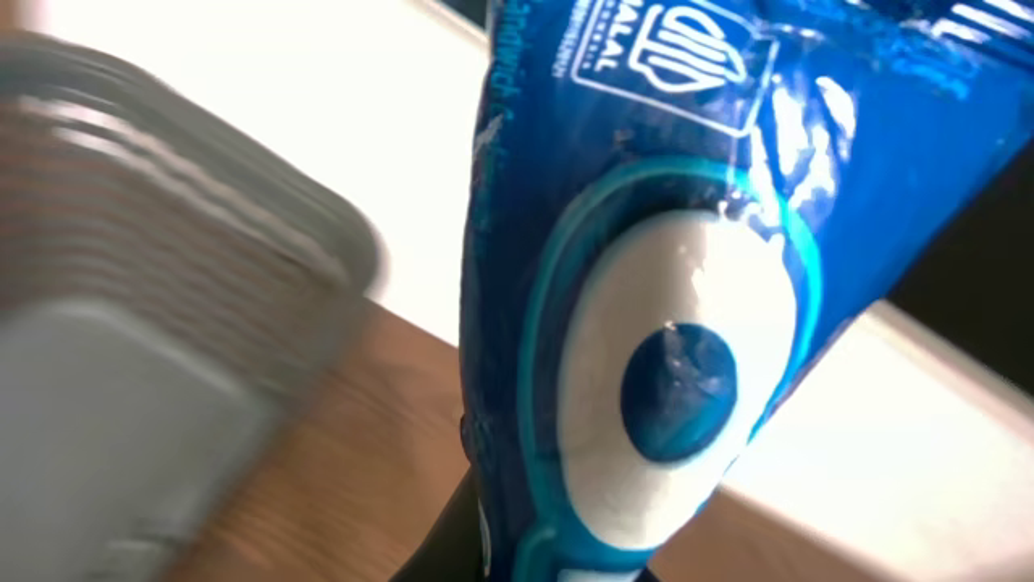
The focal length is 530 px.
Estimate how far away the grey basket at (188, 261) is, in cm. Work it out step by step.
Physical size ≈ 44.2 cm
Edges: (188, 102), (188, 540)
Size in the image = 540 − 102 = 438 px
Distance = focal length × physical size ÷ size in the image = 530 × 44.2 ÷ 438 = 53.5 cm
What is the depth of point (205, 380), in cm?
52.2
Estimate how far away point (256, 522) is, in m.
0.490
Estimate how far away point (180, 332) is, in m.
0.541
